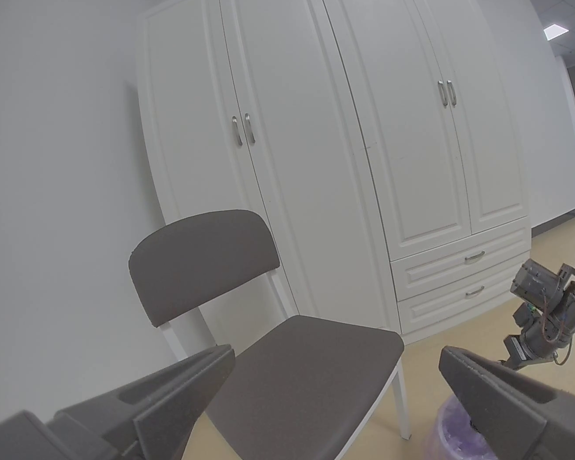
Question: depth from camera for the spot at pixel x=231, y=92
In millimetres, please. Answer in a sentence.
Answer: Relative to the camera, the spot at pixel x=231, y=92 sits at a depth of 754mm.

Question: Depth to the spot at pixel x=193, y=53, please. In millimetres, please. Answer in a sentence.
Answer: In this image, the depth of the spot at pixel x=193, y=53 is roughly 735mm.

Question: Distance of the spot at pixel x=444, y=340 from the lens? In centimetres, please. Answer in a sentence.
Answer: Looking through the camera, the spot at pixel x=444, y=340 is about 80.3cm away.

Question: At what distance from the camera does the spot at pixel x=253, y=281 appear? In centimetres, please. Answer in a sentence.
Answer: The spot at pixel x=253, y=281 has a depth from the camera of 85.9cm.

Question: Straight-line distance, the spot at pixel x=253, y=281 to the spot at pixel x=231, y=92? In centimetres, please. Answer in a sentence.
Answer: distance from the spot at pixel x=253, y=281 to the spot at pixel x=231, y=92 is roughly 69.7cm

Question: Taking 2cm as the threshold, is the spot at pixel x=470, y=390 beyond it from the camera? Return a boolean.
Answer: true

